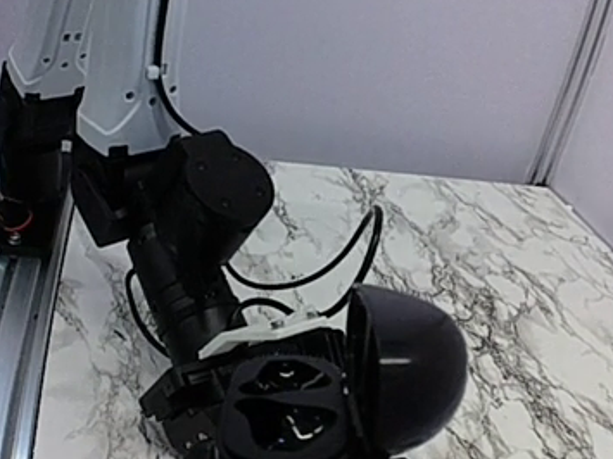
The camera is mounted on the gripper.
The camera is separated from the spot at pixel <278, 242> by 24 inches.
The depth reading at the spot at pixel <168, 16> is 14 inches.
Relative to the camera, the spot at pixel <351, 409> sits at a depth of 3 inches.
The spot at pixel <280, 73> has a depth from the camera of 31 inches.
